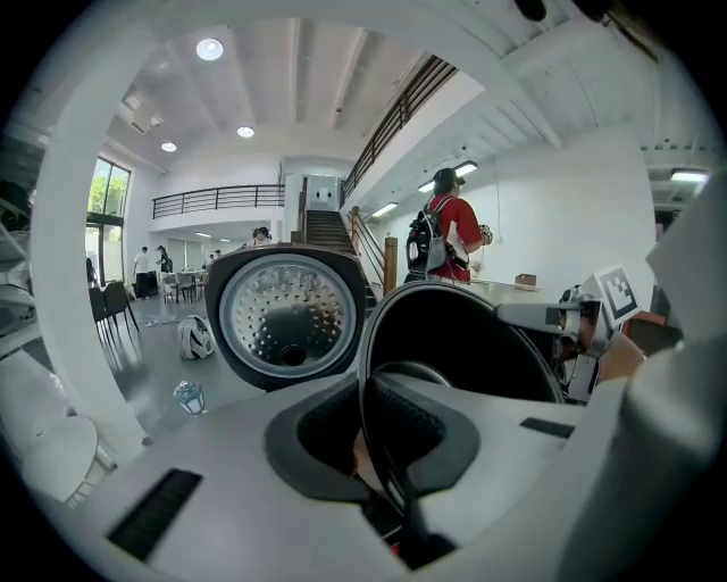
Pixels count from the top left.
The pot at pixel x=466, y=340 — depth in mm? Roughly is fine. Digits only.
174
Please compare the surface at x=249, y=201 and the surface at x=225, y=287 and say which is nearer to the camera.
surface at x=225, y=287
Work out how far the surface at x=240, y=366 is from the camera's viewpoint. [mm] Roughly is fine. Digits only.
251
